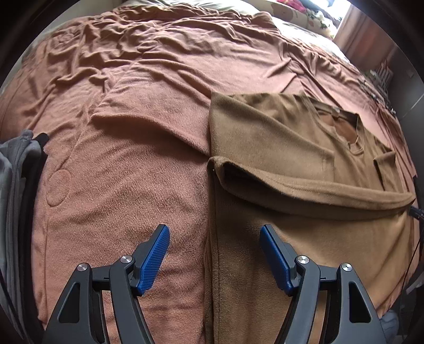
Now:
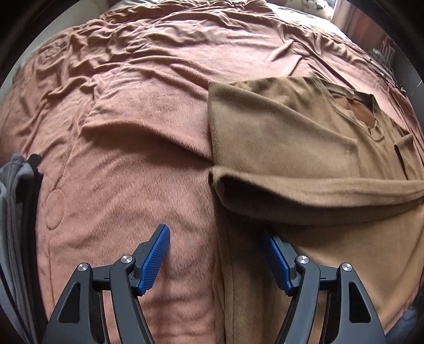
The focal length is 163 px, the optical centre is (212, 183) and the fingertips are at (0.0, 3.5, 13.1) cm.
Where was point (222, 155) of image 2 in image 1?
[219, 151]
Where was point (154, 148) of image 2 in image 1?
[160, 142]
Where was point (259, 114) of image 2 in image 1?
[250, 124]
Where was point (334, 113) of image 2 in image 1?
[317, 127]
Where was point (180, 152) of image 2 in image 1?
[183, 148]
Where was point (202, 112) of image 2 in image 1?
[203, 116]
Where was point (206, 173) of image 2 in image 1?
[204, 166]
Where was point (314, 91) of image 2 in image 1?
[301, 108]
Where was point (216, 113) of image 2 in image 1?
[216, 119]
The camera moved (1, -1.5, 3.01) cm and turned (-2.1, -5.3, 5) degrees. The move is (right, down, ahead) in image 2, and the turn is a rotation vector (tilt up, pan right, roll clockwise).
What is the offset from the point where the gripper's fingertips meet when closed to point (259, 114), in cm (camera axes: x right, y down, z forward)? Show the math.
In image 1: (250, 124)
Lens distortion: small
Corrected for the turn = (250, 124) rotated by (2.1, 5.3, -5) degrees = (261, 112)
Disparity in x = 261 - 259 = 2 px, too small to triangulate
Depth ≈ 14.0 cm
Right of the camera ≈ 4.4 cm
Down from the camera ≈ -6.5 cm
Offset = (right, down, depth) - fingertips = (4.4, -6.5, 14.0) - (0.0, 3.5, 13.1) = (4.4, -10.0, 0.9) cm
Would the fingertips close on that exact spot? no
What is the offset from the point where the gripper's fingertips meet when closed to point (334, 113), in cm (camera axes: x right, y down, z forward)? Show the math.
In image 1: (317, 127)
Lens distortion: too large to triangulate
Depth ≈ 16.8 cm
Right of the camera ≈ 17.5 cm
Down from the camera ≈ -10.1 cm
Offset = (right, down, depth) - fingertips = (17.5, -10.1, 16.8) - (0.0, 3.5, 13.1) = (17.5, -13.6, 3.7) cm
Would the fingertips close on that exact spot? no
